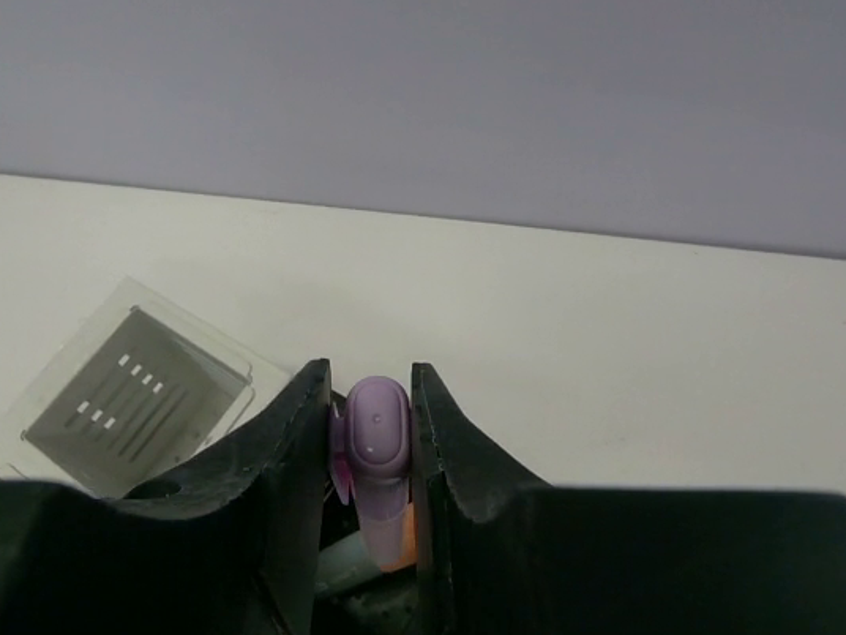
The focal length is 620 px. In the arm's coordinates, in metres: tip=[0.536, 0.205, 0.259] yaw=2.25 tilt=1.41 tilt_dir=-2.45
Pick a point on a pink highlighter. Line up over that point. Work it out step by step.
Pink highlighter: at (371, 441)
Where the gripper would land: (434, 548)
Gap right in the image ≈ 0.002 m
Gap up in the image ≈ -0.018 m, after correcting for the viewing angle (in raw pixels, the point is above the landing spot)
Image right, in the arm's axes = (cos(yaw), sin(yaw)) = (cos(2.25), sin(2.25)) = (-0.628, 0.778)
Image up, in the arm's axes = (-sin(yaw), cos(yaw)) = (-0.778, -0.628)
Move = gap right × image right + gap up × image up = 0.002 × (-0.628, 0.778) + (-0.018) × (-0.778, -0.628) = (0.013, 0.013) m
Target = tip + move = (0.536, 0.205) + (0.013, 0.013) = (0.549, 0.218) m
Length of the move = √(0.013² + 0.013²) = 0.018 m
Lined up before moving (within 0.02 m)? 0.018 < 0.02, so yes
